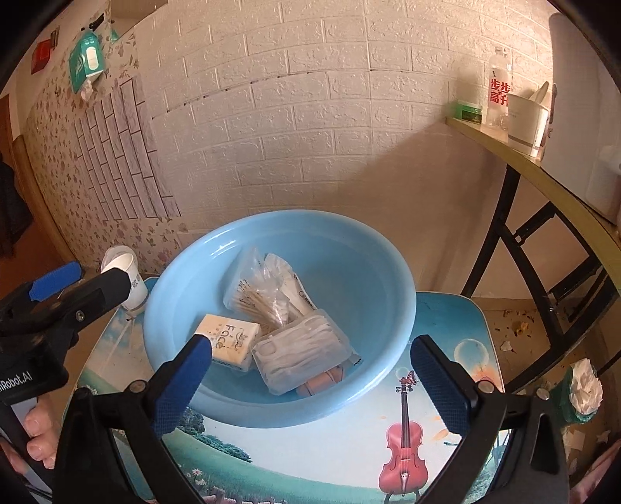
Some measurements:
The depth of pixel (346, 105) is 0.49 meters.
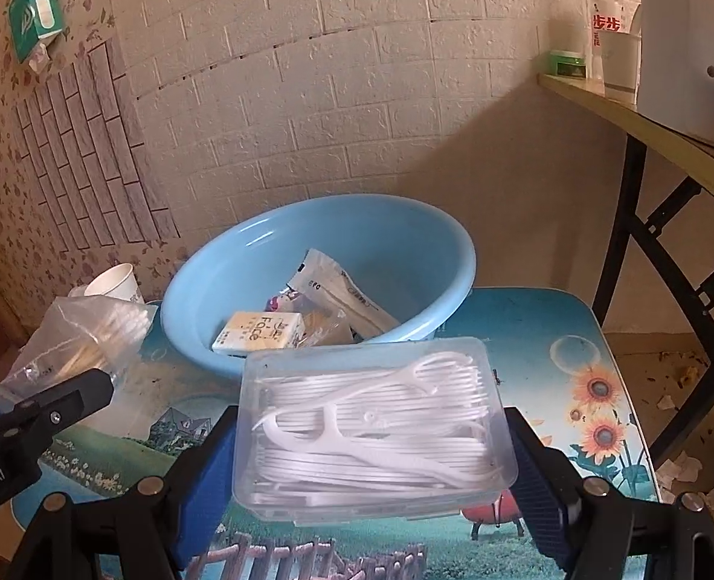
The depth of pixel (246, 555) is 0.19 meters.
